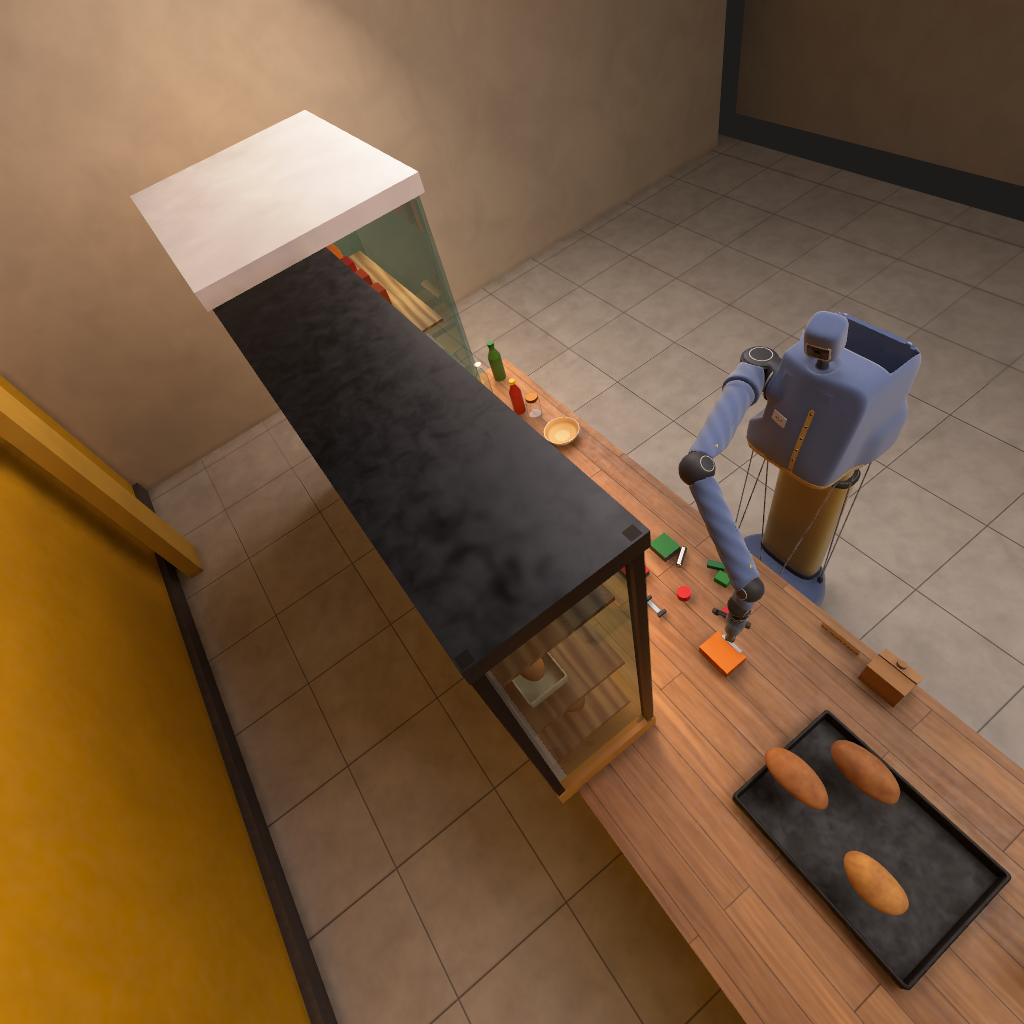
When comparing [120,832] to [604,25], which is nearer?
[120,832]

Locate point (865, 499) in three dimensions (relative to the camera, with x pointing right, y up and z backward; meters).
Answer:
(2.118, 0.075, -3.508)

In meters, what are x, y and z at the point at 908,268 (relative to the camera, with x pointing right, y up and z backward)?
(3.094, 1.900, -4.570)

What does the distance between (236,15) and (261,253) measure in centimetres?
250.0

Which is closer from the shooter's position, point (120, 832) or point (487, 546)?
point (487, 546)

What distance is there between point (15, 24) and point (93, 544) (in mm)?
2769

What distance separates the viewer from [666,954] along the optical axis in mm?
2484

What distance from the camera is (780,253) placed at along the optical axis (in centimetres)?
500.4

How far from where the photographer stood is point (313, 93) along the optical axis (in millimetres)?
3943

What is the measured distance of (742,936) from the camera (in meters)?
1.79

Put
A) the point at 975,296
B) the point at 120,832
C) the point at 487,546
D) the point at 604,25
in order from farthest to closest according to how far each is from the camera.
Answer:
the point at 604,25 > the point at 975,296 > the point at 120,832 > the point at 487,546

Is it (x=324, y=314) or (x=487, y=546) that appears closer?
(x=487, y=546)

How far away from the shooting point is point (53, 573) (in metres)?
2.94

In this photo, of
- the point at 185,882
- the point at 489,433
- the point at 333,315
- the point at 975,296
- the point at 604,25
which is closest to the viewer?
the point at 489,433

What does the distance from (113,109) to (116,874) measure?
4.00 metres

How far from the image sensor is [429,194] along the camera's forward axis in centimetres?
480.5

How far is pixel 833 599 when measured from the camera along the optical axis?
126.11 inches

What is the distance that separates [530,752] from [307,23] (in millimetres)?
4505

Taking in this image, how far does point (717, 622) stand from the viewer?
7.782ft

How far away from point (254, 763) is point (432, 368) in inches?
111.62

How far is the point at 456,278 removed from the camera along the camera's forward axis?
17.785 feet

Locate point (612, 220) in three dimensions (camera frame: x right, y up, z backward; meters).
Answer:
(1.005, 2.914, -5.853)

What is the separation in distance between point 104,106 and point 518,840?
4.66 metres
